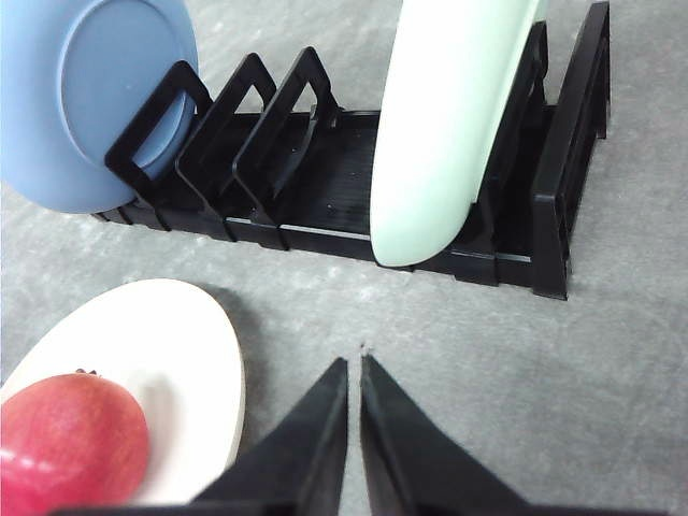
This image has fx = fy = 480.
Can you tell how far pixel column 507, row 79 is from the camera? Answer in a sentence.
Pixel column 507, row 79 is at a depth of 15.4 cm.
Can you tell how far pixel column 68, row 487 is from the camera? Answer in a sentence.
Pixel column 68, row 487 is at a depth of 22.1 cm.
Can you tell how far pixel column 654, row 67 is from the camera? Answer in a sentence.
Pixel column 654, row 67 is at a depth of 29.2 cm.
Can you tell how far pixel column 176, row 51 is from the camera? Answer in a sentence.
Pixel column 176, row 51 is at a depth of 37.3 cm.
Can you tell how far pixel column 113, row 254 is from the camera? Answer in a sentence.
Pixel column 113, row 254 is at a depth of 40.5 cm.
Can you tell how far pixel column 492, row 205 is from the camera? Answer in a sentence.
Pixel column 492, row 205 is at a depth of 21.2 cm.
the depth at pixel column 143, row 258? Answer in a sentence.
The depth of pixel column 143, row 258 is 38.7 cm.
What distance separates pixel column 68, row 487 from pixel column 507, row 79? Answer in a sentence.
The segment joining pixel column 68, row 487 and pixel column 507, row 79 has a length of 24.9 cm.
